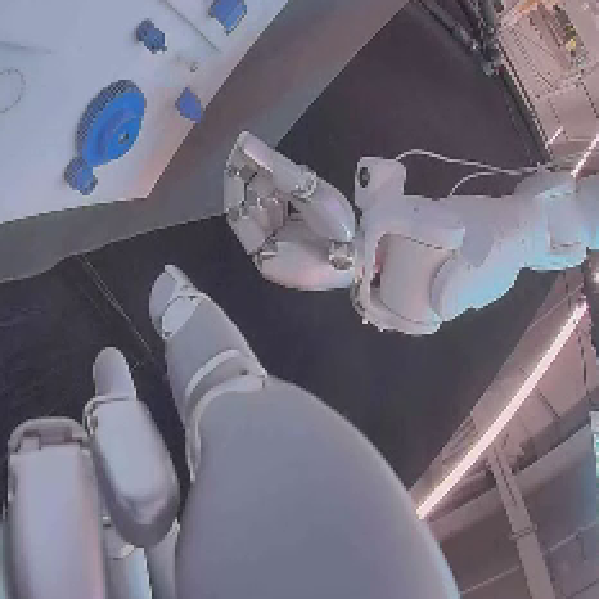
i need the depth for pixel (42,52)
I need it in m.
approx. 0.145 metres
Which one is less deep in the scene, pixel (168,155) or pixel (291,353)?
pixel (168,155)
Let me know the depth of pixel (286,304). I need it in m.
approx. 1.176 metres
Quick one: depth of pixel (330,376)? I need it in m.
approx. 1.229 metres
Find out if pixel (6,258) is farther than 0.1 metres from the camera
yes
